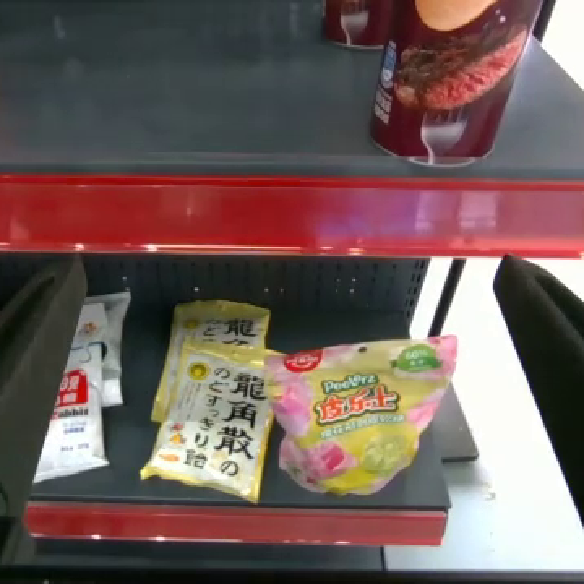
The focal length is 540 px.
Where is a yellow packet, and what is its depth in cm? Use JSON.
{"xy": [213, 432], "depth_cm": 61.3}
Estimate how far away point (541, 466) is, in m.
1.186
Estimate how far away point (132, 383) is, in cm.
67.9
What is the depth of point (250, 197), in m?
0.266
